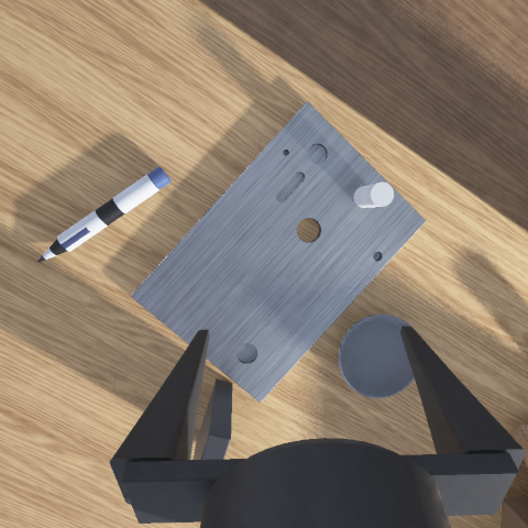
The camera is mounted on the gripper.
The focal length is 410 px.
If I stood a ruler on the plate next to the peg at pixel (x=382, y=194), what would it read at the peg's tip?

43 mm

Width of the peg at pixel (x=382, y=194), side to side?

17 mm

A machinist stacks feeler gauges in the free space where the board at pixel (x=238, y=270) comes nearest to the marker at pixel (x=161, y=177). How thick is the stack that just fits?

35 mm

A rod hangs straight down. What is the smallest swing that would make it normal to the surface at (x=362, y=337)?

0°

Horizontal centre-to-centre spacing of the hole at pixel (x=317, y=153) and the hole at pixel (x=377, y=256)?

96 mm

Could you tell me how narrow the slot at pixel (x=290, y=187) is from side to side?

8 mm

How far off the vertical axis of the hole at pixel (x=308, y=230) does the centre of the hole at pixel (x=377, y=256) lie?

62 mm

